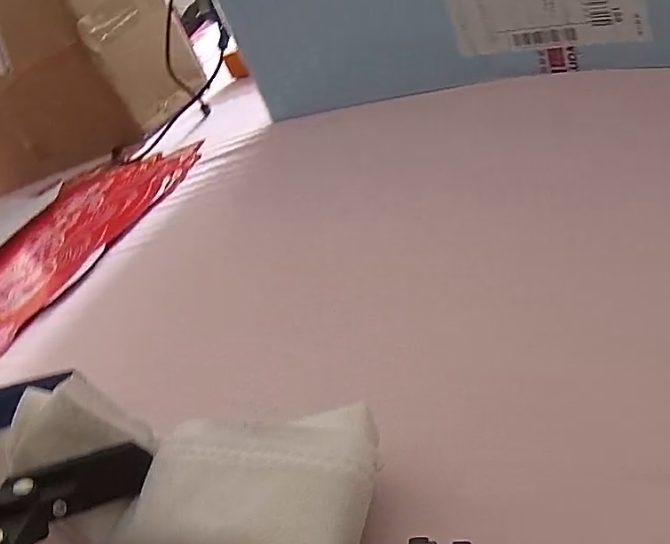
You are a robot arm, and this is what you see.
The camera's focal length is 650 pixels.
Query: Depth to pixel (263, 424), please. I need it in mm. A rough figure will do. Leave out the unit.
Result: 193
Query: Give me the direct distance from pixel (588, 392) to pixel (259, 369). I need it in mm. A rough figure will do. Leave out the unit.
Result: 134
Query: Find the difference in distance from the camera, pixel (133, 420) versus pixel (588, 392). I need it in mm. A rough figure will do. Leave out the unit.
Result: 37
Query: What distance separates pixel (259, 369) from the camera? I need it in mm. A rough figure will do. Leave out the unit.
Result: 268
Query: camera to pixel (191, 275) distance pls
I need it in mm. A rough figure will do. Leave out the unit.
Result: 371
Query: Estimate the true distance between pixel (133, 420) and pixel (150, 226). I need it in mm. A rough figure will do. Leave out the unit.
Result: 268
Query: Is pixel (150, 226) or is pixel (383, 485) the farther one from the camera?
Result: pixel (150, 226)
